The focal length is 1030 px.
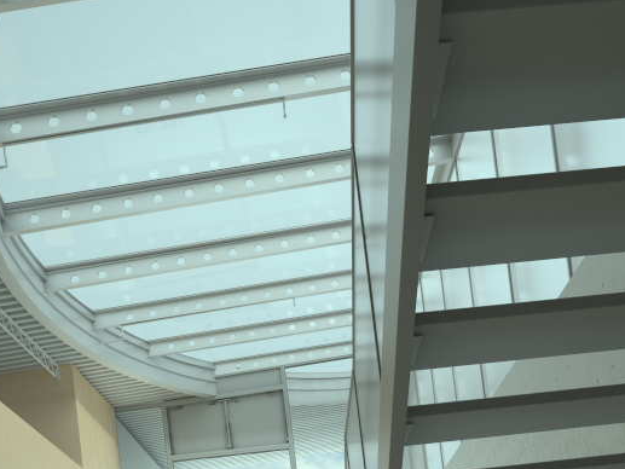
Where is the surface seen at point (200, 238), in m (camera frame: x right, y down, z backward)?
(-1.26, 0.07, -12.38)

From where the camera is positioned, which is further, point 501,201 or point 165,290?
point 165,290

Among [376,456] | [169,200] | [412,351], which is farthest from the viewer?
[169,200]

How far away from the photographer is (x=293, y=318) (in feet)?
51.6

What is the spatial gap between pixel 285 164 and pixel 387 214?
8.03 m

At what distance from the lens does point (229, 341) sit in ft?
51.4

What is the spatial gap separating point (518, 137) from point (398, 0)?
19.7 feet

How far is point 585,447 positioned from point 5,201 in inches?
253

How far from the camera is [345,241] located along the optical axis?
12.6 meters

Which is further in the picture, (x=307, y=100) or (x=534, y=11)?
(x=307, y=100)

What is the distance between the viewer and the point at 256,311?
15.2 m

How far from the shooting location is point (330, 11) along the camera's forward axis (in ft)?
28.9

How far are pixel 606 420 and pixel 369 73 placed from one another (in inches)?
60.3

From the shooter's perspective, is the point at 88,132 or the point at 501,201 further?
the point at 88,132

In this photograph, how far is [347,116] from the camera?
408 inches

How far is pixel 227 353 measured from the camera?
1691cm

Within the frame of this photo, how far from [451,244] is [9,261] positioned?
28.0ft

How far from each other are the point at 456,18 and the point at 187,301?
1198 centimetres

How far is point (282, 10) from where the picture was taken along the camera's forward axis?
8674mm

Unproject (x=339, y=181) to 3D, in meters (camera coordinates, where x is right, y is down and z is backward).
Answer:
(0.28, -0.50, -11.63)

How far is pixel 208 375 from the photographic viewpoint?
1707 cm

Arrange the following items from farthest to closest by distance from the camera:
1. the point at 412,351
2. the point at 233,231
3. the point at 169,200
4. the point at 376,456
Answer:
1. the point at 233,231
2. the point at 169,200
3. the point at 376,456
4. the point at 412,351

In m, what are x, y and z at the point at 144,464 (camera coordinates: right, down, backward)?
(-2.76, 3.56, -16.68)
